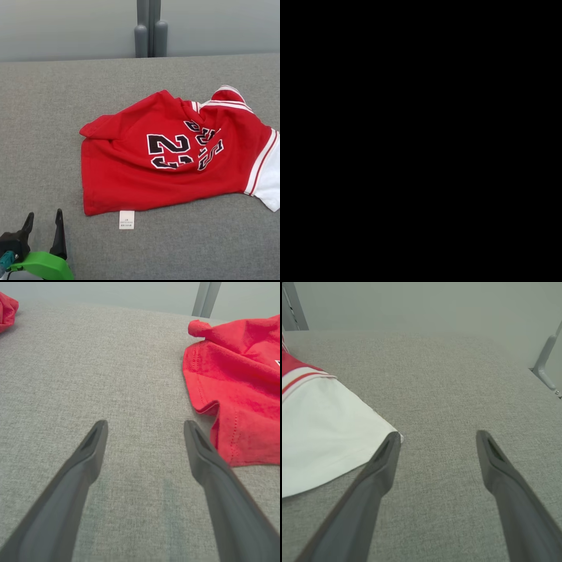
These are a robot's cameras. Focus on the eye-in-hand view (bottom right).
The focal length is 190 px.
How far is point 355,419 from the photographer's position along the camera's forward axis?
0.621ft

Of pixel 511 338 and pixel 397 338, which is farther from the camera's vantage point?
pixel 511 338

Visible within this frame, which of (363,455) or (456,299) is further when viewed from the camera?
(456,299)

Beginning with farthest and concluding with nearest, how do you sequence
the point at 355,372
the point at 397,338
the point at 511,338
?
the point at 511,338
the point at 397,338
the point at 355,372

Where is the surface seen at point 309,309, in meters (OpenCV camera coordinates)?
(-0.356, -0.354, 0.606)

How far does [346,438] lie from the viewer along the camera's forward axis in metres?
0.17

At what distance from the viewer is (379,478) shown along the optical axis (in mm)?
79

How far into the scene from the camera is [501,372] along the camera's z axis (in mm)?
289

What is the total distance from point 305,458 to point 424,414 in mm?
116

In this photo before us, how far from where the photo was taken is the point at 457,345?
34.3 centimetres

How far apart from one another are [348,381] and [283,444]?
10.2 cm

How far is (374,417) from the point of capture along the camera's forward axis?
0.19 metres

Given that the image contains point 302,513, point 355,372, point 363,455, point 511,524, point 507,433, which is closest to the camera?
point 511,524

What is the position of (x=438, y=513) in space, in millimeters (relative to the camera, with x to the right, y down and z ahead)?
(12, 69, 145)

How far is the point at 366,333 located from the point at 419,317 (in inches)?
15.20

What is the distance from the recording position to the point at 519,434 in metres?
0.20

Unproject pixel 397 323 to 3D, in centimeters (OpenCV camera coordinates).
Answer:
(-8.3, -34.4, 67.0)

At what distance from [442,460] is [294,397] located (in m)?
0.15

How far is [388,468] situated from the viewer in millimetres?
84

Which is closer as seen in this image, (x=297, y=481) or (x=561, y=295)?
(x=297, y=481)

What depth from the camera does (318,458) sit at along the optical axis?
0.16 m

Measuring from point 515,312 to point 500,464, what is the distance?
2.703 ft

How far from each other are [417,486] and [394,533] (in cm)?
3.7
